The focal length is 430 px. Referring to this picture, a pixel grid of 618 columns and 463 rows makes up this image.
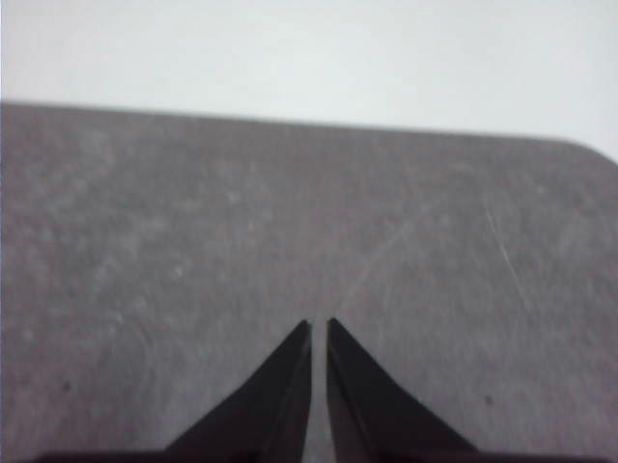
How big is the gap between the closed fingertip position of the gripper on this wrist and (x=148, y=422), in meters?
0.165

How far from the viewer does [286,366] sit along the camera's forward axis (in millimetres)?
94

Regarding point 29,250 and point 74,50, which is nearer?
point 29,250

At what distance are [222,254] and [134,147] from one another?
0.256 m

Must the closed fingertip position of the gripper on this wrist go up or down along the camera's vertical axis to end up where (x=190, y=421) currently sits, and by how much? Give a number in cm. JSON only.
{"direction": "down", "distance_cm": 7.6}

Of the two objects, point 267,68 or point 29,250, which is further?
point 267,68

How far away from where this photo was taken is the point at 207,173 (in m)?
0.501

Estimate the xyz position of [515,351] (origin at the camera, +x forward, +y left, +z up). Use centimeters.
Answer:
(31.0, -14.1, -8.6)

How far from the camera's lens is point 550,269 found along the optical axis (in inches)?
15.79

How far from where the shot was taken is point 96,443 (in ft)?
0.738

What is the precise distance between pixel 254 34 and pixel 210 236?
14.29 inches

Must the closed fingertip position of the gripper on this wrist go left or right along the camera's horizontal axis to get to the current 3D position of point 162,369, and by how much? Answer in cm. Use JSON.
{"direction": "left", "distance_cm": 9.5}

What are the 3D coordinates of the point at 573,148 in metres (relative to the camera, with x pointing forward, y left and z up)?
(0.699, -0.409, 0.132)

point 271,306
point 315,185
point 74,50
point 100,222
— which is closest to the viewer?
point 271,306

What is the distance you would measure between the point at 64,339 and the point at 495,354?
0.288 metres

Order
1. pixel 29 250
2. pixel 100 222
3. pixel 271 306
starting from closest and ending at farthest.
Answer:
1. pixel 271 306
2. pixel 29 250
3. pixel 100 222

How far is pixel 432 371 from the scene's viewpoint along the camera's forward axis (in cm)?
28.8

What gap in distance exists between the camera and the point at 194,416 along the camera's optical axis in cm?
24.4

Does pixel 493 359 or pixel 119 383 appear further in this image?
pixel 493 359

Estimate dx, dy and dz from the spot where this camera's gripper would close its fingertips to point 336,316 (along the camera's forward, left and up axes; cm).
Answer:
(19.8, -1.4, -3.5)

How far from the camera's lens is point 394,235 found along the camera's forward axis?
1.399 ft

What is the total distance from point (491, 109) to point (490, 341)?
48.2 centimetres

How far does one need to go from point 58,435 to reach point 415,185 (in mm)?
424

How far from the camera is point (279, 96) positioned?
0.667 metres

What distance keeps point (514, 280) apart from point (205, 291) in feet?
0.859

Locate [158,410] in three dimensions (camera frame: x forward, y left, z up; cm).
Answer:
(24.4, 8.8, -10.1)

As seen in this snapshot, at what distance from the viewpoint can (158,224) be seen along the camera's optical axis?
40.3 cm
